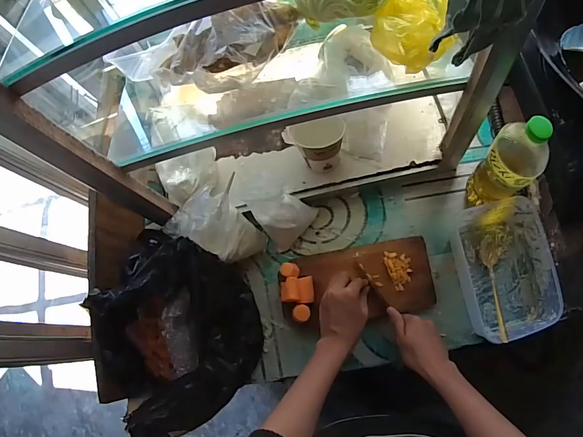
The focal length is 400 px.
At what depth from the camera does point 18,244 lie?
1.381 ft

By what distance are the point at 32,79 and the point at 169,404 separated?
394 millimetres

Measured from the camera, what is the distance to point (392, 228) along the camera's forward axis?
0.623m

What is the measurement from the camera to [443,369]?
0.465 metres

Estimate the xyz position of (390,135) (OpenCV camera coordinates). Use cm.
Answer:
(16.0, -13.6, 63.5)

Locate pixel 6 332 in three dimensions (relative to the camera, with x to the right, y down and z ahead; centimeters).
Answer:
(-33.4, 12.9, 37.0)

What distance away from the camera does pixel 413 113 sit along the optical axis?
634mm

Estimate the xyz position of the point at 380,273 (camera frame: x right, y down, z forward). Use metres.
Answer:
(0.133, 0.082, 0.593)

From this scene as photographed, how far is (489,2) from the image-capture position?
7.84 inches

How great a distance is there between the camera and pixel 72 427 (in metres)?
1.361

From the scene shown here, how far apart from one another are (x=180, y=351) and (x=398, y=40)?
47.0 cm

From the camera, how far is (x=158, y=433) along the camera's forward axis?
1.495 feet

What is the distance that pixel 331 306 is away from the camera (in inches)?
20.75

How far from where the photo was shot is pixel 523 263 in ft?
1.863

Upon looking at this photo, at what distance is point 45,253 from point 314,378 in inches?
15.29
